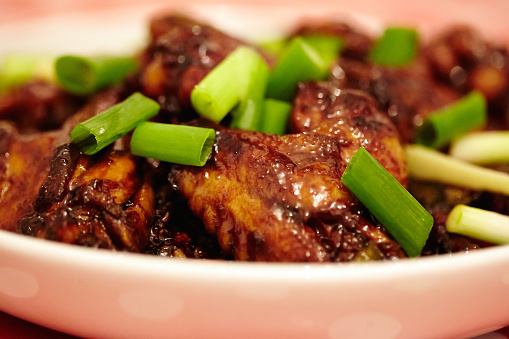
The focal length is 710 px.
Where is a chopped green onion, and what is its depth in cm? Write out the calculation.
Pixel: (388, 201)
Edges: (351, 158), (424, 244)
Size in the image = sqrt((424 - 351)^2 + (244 - 158)^2) = 113 px
Physical size: about 3.2 cm
Distance = focal length * physical size / size in the image = 710 * 3.2 / 113 = 20.1 cm
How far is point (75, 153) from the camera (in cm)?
21.5
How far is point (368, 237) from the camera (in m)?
0.197
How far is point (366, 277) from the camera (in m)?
0.170
